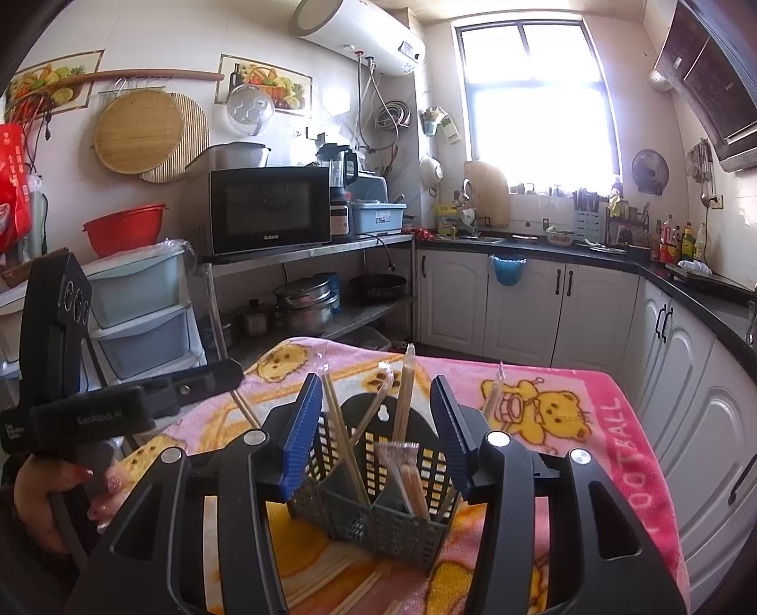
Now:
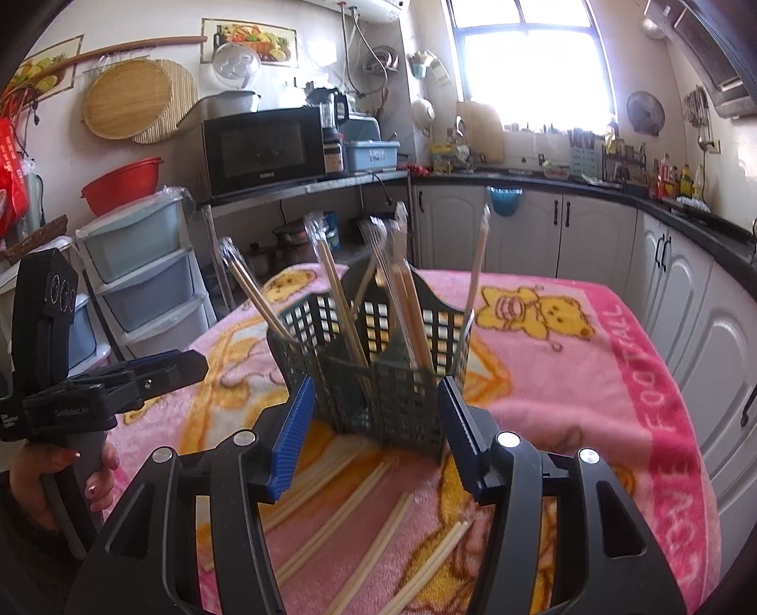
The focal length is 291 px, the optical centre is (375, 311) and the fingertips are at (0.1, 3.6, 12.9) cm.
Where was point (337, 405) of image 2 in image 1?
[332, 520]
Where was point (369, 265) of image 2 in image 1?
[372, 400]
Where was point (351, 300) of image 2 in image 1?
[352, 428]
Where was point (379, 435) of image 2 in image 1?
[372, 547]
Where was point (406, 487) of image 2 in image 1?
[395, 596]
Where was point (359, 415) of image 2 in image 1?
[353, 523]
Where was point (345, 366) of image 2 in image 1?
[343, 501]
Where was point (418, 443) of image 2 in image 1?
[408, 560]
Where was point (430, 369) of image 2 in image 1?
[425, 515]
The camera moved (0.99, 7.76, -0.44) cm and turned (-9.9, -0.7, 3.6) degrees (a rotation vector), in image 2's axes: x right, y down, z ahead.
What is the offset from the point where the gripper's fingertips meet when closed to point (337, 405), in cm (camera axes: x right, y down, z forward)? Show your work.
In image 1: (332, 520)
Lens distortion: too large to triangulate
Estimated depth ≈ 26.8 cm
Right of the camera ≈ -3.7 cm
Down from the camera ≈ 9.0 cm
From the fingertips = (right, down, depth) - fingertips = (-3.7, 9.0, 26.8) - (0.1, 3.6, 12.9) = (-3.8, 5.4, 13.9) cm
Between the fingers? no
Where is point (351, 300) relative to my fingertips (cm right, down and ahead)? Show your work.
In image 1: (352, 428)
Lens distortion: too large to triangulate
Estimated depth ≈ 28.9 cm
Right of the camera = (x - centre x) × depth / focal length = (351 - 375) × 28.9 / 291 = -2.4 cm
Down from the camera = (y - centre y) × depth / focal length = (300 - 311) × 28.9 / 291 = -1.1 cm
From the fingertips = (right, down, depth) - fingertips = (-2.4, -1.1, 28.9) - (0.1, 3.6, 12.9) = (-2.5, -4.7, 16.0) cm
Between the fingers? no
